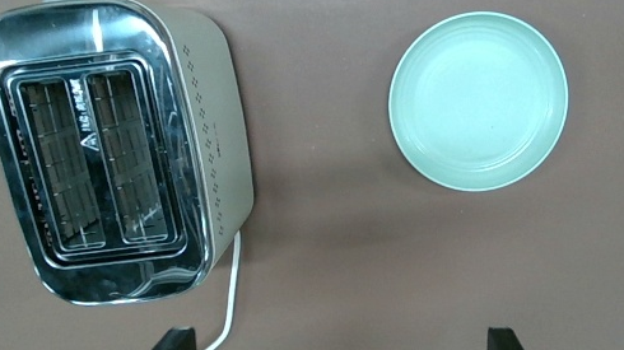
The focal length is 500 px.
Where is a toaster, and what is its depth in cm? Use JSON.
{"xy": [113, 108], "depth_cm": 39.2}
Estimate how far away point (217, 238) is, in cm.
42.9
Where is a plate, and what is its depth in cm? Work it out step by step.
Pixel: (479, 88)
Edges: (389, 101), (567, 101)
Size in pixels = 567 - 389 = 178 px
Physical size: about 19.9 cm
Distance = focal length * physical size / size in pixels = 500 * 19.9 / 178 = 55.9 cm
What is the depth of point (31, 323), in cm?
61.6
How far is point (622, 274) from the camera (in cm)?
61.8
